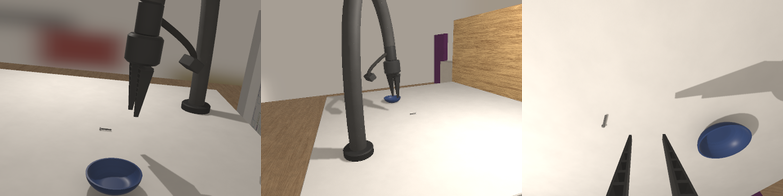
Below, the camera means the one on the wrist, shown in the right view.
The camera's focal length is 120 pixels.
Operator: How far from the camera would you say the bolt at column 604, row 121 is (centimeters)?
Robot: 21.7
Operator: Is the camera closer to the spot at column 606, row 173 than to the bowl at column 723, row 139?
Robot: no
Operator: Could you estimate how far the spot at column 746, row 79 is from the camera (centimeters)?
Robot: 19.7
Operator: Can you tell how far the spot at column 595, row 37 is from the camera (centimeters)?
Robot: 15.2
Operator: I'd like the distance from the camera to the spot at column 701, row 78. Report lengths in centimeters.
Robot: 19.1
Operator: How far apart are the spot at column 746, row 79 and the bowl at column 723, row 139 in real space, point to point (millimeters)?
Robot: 133
